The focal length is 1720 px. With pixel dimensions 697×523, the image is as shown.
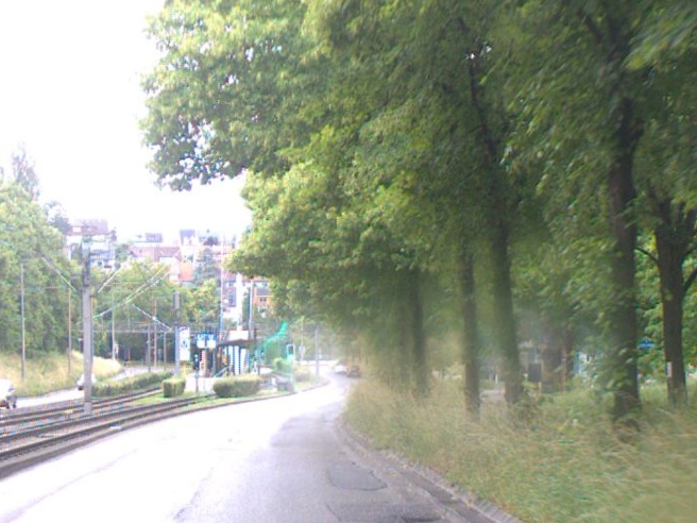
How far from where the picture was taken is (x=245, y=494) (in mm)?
23255

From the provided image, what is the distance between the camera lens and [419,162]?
76.2ft

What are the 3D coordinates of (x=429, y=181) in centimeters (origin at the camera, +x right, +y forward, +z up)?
(108, 2310, 102)

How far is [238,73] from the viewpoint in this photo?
2403 cm

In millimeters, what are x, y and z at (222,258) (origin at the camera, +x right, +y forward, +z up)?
(-3029, 41373, 52)

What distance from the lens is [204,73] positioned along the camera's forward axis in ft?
79.9

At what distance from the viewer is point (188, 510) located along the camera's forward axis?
20242 millimetres

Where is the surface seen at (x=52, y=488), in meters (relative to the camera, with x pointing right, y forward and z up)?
(-4.26, 24.44, -3.10)

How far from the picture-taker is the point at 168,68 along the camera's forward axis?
24.6 m

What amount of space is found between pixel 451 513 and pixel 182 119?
7125 millimetres

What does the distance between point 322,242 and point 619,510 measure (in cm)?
2758

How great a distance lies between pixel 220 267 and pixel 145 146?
55.9 feet

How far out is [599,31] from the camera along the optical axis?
1727cm

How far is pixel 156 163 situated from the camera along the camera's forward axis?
80.7 feet

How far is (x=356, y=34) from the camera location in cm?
2043
